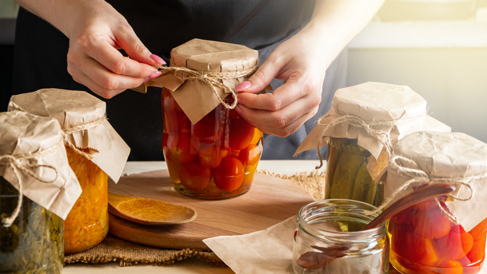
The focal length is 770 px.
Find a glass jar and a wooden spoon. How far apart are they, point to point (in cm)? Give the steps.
Glass jar: at (210, 151), depth ≈ 83.1 cm
Wooden spoon: at (378, 221), depth ≈ 68.4 cm
Difference in the image plane ≈ 16.7 cm
Depth difference = 83.1 - 68.4 = 14.7 cm
Straight-line distance = √(difference in the image plane² + depth difference²) = √(16.7² + 14.7²) = 22.2 cm
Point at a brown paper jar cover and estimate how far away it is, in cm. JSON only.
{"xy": [78, 117], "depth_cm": 72.4}
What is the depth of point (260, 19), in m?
1.066
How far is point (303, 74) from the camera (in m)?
0.813
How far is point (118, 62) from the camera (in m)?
0.771
